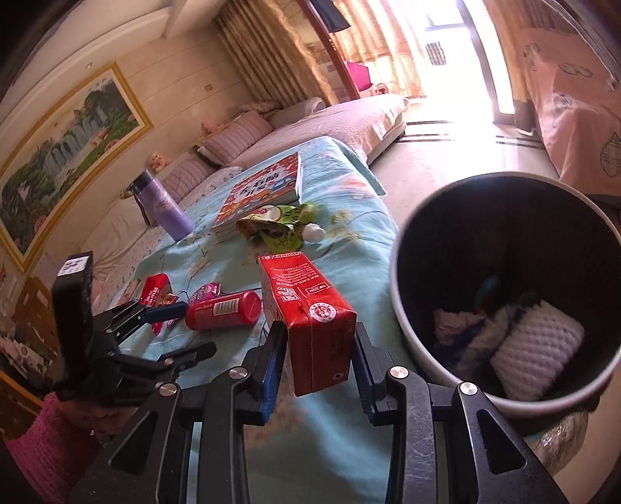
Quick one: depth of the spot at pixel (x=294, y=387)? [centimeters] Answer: 10.9 cm
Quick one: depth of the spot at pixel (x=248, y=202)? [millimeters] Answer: 372 mm
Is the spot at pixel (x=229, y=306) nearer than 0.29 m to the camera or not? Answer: yes
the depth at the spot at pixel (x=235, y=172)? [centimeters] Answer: 165.4 cm
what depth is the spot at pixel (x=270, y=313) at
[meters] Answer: 0.139 m
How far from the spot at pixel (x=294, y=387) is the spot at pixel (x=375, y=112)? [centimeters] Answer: 164.2 cm
